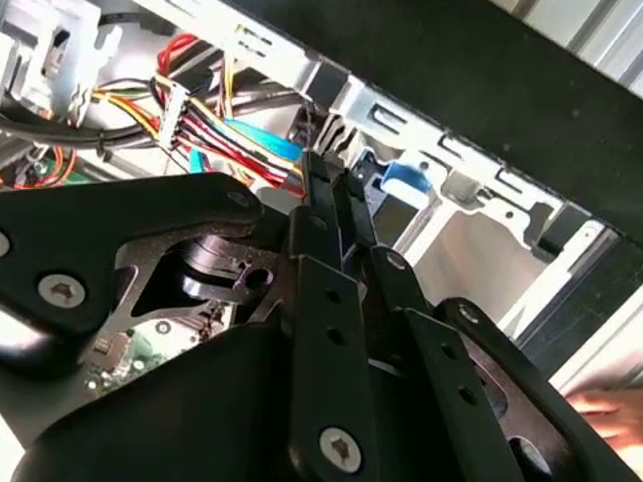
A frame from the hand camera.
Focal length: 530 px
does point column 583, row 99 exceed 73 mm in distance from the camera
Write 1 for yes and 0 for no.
1
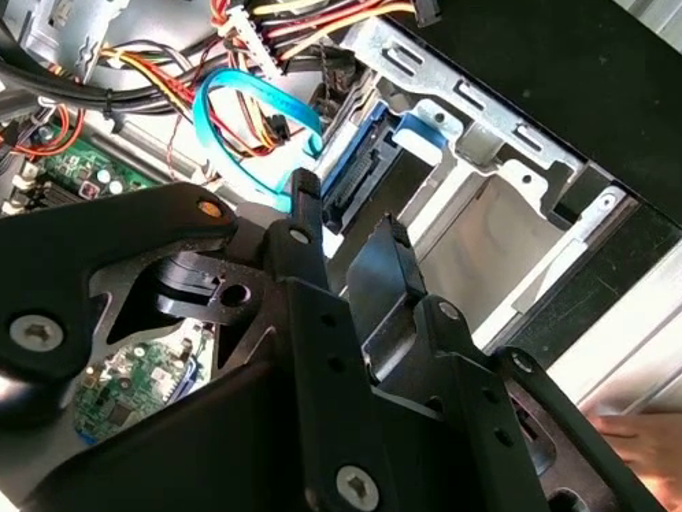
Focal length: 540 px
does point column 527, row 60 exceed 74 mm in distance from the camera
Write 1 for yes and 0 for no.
1
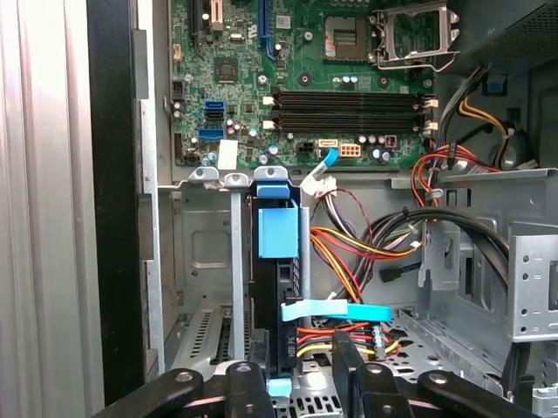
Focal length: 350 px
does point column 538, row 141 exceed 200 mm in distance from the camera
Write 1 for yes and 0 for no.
1
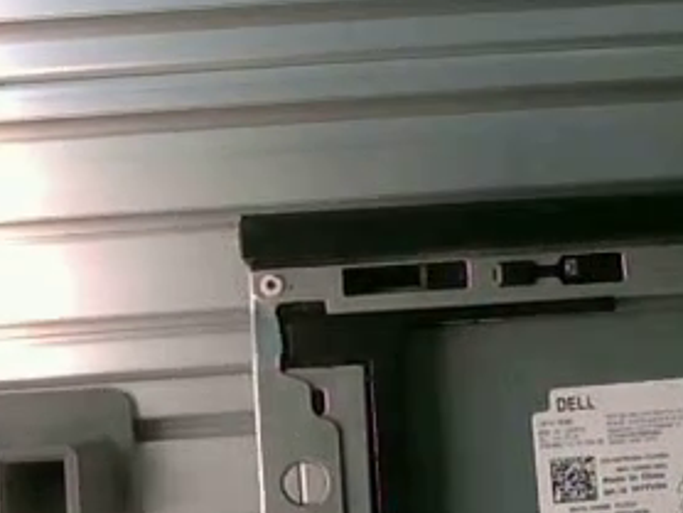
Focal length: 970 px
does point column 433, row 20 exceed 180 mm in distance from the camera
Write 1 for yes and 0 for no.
1
